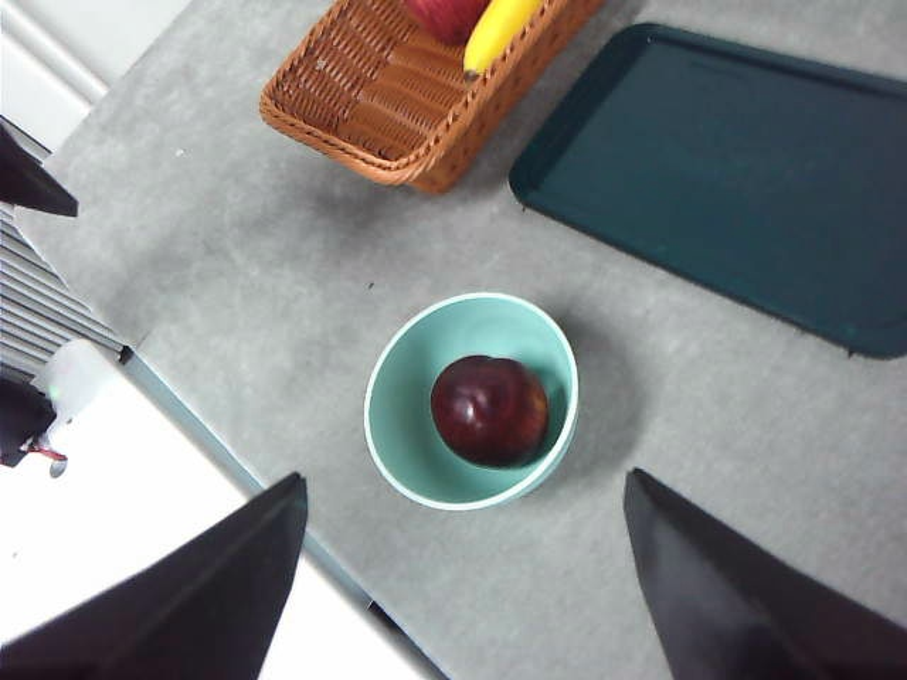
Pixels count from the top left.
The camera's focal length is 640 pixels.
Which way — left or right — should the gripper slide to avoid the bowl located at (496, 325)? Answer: left
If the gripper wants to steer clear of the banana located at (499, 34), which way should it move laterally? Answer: left
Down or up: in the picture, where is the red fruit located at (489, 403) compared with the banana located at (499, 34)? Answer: down
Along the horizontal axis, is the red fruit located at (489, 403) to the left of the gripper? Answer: no
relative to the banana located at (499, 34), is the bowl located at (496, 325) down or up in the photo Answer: down
